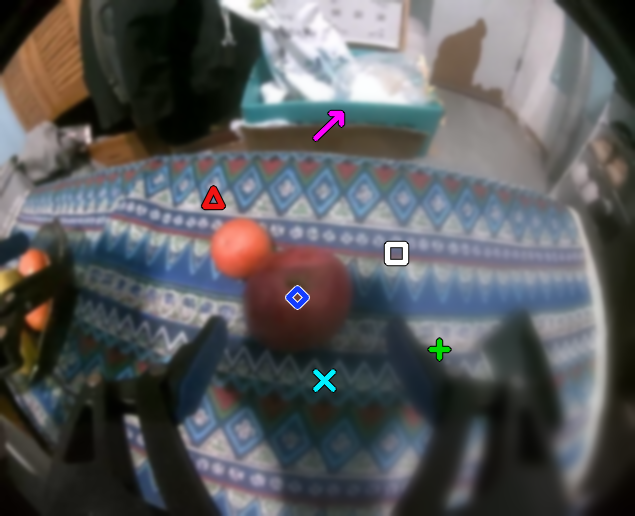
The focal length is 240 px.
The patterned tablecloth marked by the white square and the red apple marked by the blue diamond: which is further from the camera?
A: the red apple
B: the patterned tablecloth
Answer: B
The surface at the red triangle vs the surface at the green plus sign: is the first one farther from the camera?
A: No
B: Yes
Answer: B
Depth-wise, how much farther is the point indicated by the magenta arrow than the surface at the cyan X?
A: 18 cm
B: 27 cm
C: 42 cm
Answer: A
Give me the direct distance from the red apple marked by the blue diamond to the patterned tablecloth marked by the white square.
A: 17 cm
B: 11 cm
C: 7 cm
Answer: B
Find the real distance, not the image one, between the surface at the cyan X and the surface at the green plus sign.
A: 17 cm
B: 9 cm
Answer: B
